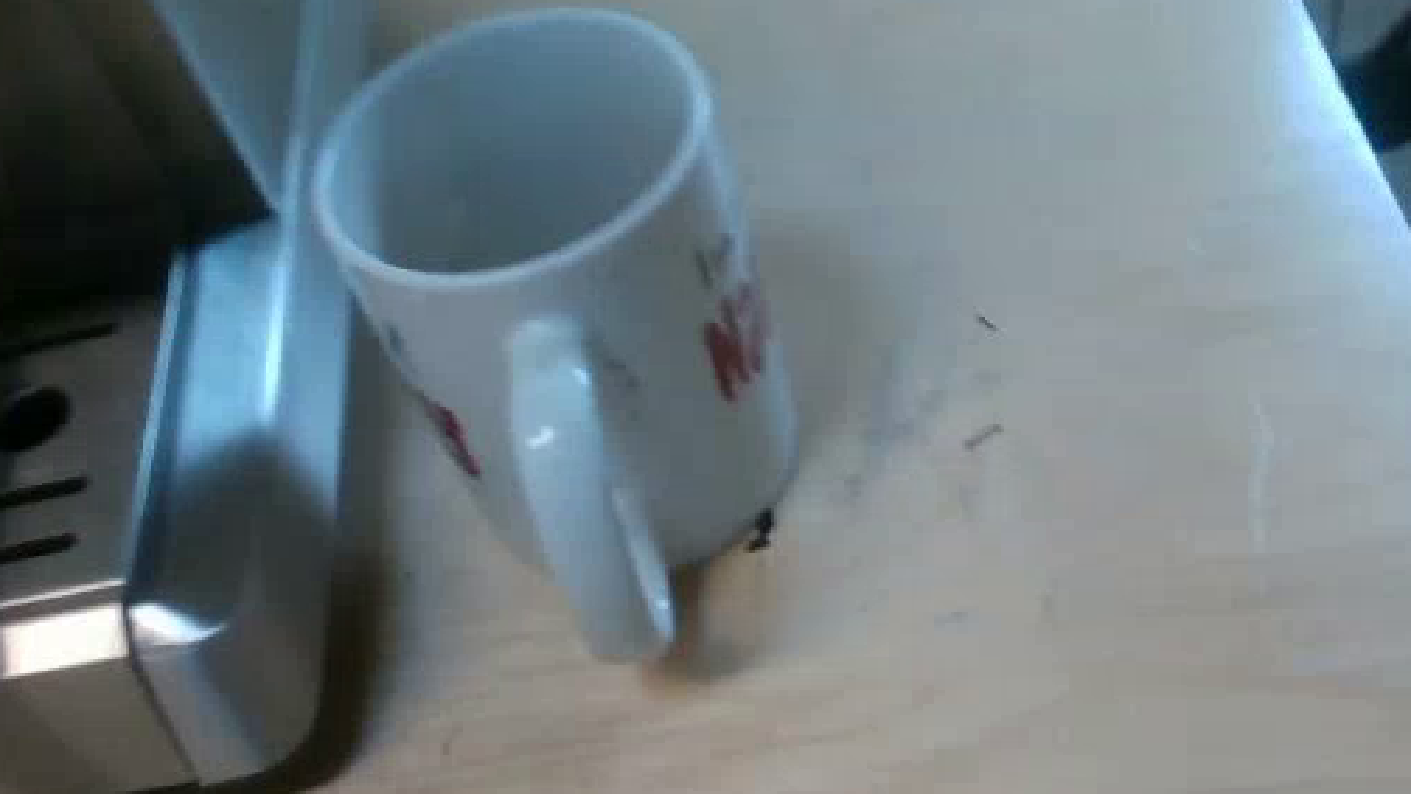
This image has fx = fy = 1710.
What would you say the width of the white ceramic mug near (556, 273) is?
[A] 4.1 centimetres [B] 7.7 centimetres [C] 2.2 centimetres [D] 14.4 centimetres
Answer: B
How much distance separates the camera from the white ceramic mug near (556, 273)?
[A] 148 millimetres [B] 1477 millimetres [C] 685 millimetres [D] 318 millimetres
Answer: D
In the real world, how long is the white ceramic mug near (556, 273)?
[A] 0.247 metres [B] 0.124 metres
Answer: B
